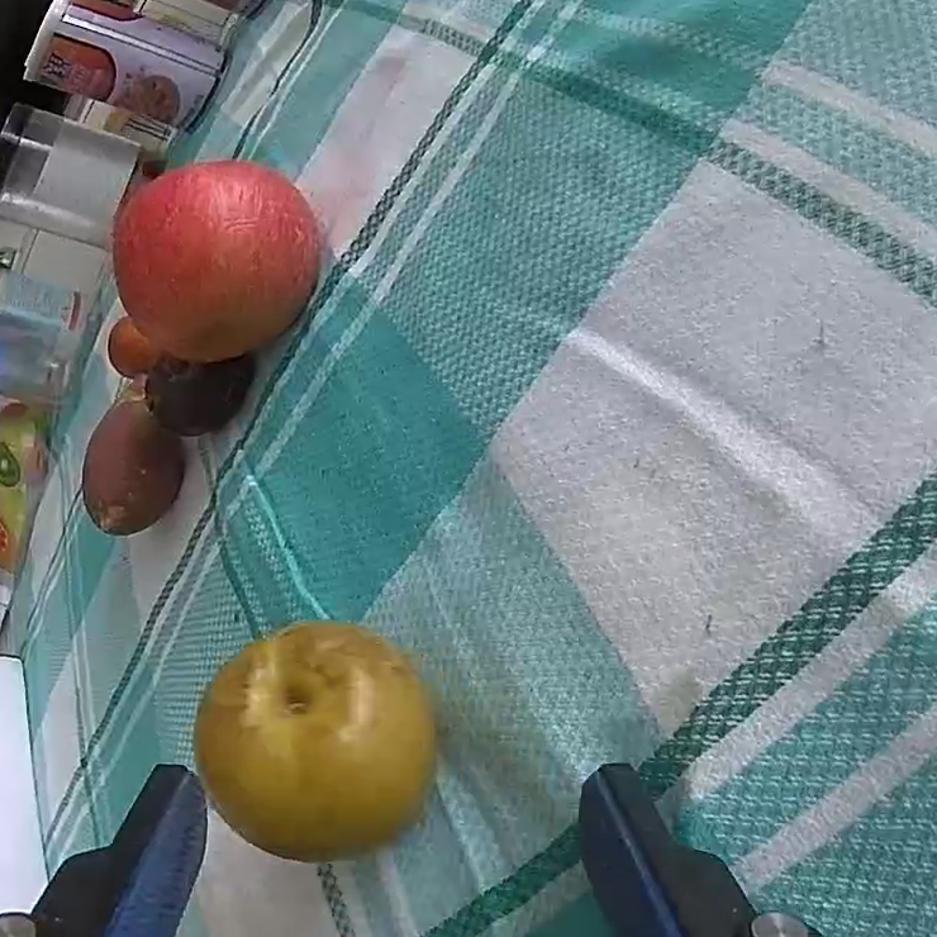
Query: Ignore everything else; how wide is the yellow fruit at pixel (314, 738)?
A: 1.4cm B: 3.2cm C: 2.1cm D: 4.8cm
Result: D
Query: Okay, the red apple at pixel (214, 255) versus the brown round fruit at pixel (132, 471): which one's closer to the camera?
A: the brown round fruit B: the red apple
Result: B
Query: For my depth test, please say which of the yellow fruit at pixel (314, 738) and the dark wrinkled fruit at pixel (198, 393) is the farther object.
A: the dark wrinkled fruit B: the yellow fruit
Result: A
